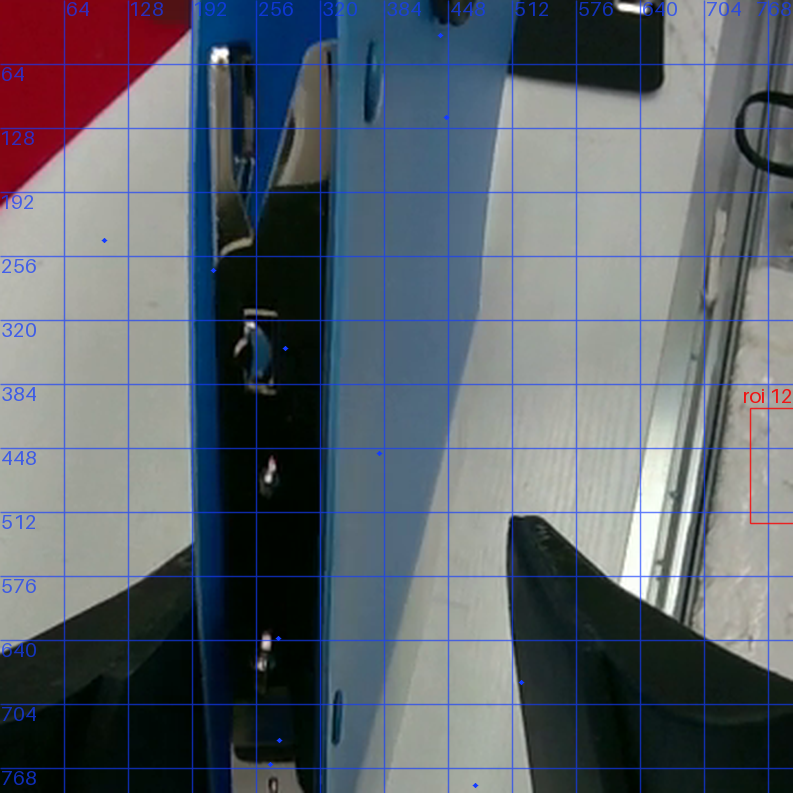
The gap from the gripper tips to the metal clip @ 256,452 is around 59 mm.
